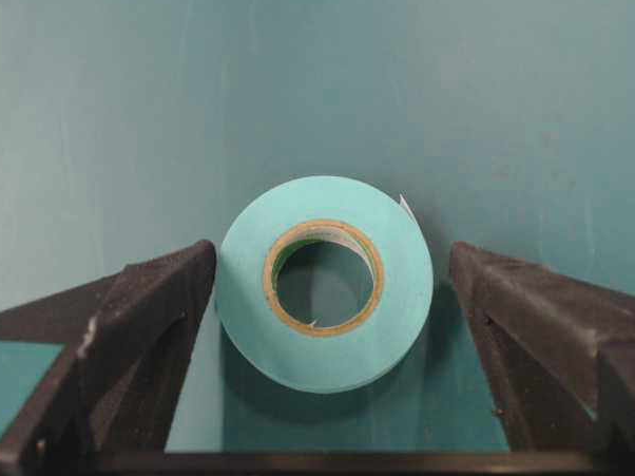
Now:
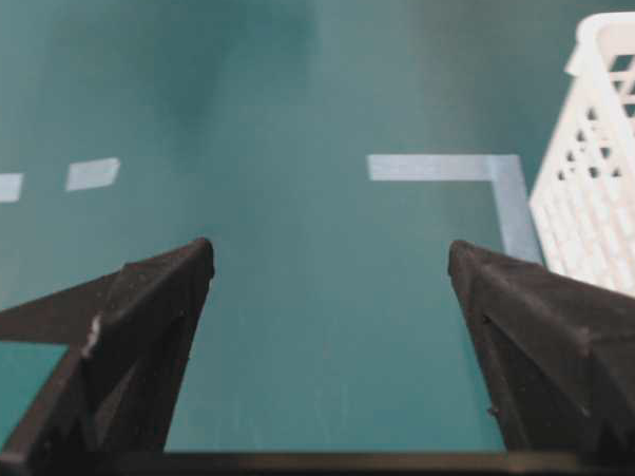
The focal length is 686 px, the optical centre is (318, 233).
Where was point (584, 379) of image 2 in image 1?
on the gripper
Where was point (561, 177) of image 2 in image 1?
out of view
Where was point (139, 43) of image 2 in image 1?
out of view
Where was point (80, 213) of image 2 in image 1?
out of view
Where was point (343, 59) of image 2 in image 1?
out of view
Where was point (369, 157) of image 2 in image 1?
out of view
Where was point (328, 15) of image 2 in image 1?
out of view
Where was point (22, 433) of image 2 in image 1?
on the gripper
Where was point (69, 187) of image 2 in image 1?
out of view
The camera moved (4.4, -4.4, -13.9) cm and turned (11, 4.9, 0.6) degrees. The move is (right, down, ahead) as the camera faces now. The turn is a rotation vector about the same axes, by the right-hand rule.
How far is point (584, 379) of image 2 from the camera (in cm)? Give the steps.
In image 1: it moves with the camera, so can't triangulate
Depth ~ 9.5 cm
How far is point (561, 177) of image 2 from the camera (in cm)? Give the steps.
In image 1: out of view, so can't triangulate
Depth ~ 34.4 cm
